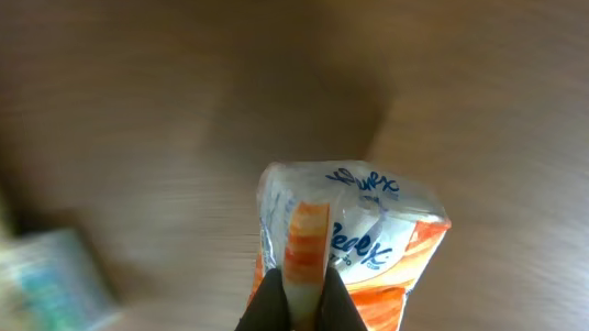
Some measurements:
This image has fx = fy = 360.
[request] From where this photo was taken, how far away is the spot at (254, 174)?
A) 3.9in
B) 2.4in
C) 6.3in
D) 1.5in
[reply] C
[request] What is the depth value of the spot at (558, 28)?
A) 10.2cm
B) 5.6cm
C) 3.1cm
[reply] A
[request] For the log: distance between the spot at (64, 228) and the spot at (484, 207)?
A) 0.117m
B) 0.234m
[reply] B
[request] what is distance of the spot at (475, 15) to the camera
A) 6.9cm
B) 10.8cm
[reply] B
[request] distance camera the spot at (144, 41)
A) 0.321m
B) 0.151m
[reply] B
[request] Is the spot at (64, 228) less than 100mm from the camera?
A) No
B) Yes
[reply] A
